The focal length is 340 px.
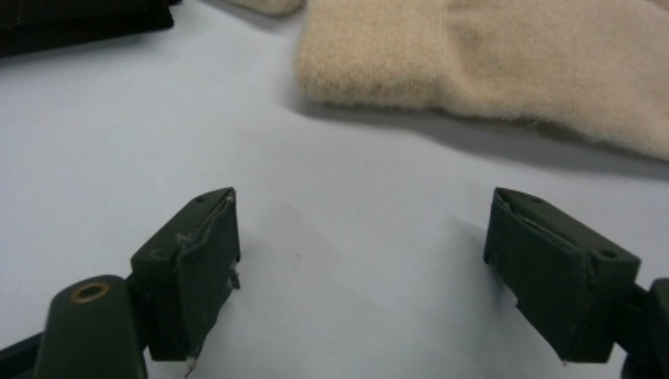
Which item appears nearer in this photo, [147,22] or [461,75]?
[461,75]

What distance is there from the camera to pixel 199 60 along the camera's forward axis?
0.481 ft

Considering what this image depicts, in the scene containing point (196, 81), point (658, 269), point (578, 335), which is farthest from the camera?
point (196, 81)

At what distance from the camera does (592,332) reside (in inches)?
2.40

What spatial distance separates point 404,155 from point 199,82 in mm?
88

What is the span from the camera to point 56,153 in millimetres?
124

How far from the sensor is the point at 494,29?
11.5 cm

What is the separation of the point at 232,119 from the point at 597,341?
0.12 metres

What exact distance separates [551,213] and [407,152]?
5.6 centimetres

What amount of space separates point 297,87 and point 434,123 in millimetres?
56

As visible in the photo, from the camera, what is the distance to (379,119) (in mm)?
131

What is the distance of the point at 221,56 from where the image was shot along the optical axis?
148mm

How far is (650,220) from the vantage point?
0.362 ft

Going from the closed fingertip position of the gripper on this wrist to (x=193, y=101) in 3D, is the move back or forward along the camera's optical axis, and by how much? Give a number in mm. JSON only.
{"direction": "forward", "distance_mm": 23}

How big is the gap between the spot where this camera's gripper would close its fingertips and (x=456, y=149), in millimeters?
43

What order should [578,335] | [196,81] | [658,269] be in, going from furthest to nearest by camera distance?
[196,81] → [658,269] → [578,335]

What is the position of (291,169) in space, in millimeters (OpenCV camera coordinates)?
(-15, -7, 120)

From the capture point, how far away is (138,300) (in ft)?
0.20

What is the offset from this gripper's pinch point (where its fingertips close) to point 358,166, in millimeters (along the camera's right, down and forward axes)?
(0, -14, 8)

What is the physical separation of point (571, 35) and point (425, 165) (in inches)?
2.42

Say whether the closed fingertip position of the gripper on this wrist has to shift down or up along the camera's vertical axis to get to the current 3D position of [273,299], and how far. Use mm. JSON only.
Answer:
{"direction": "down", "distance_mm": 25}

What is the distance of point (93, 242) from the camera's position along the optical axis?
108 millimetres

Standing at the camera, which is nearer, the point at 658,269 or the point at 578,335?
the point at 578,335

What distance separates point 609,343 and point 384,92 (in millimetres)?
90

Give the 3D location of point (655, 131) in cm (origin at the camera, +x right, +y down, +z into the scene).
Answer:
(10.1, -1.8, 10.7)

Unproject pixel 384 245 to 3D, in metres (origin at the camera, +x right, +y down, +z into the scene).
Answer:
(0.016, 0.018, 0.107)

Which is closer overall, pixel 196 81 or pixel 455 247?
pixel 455 247
